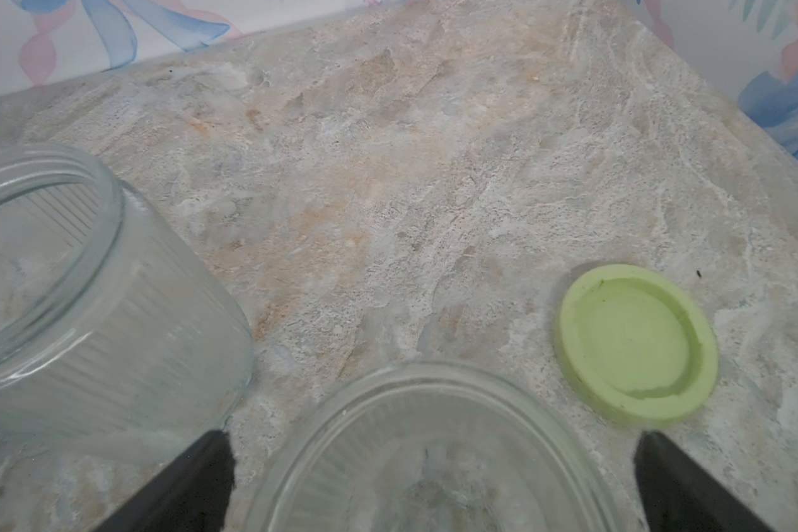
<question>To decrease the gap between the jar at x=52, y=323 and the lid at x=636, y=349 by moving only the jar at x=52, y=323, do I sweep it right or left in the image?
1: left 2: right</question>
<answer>2</answer>
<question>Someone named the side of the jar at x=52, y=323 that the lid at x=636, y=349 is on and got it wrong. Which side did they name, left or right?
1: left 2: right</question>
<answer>1</answer>
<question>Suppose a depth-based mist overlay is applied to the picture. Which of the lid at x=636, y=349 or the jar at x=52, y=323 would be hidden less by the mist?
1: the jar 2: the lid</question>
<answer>1</answer>
